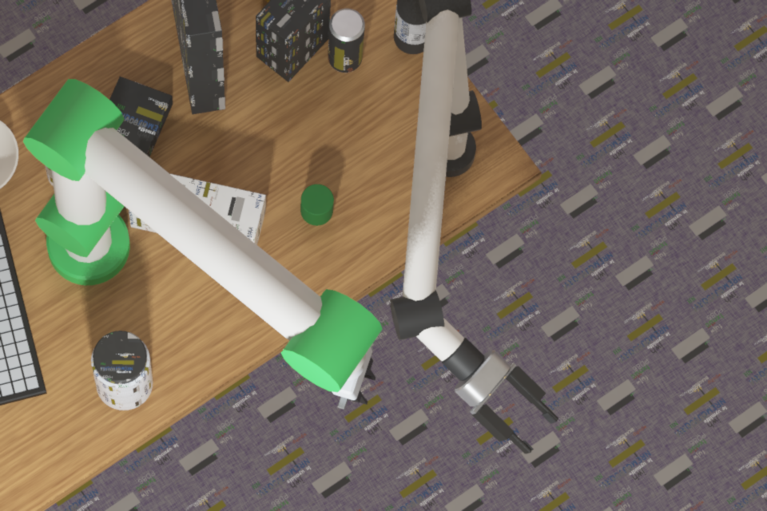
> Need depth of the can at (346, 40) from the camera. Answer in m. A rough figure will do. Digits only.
4.4
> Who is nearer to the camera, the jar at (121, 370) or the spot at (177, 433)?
jar at (121, 370)
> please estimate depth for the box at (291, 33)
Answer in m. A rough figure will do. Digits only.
4.4
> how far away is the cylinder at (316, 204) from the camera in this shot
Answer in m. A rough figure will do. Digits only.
4.4
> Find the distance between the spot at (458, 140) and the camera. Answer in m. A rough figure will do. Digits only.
4.4
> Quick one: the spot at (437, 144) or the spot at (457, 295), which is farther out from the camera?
spot at (457, 295)
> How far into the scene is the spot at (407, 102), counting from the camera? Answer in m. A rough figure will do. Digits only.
4.5
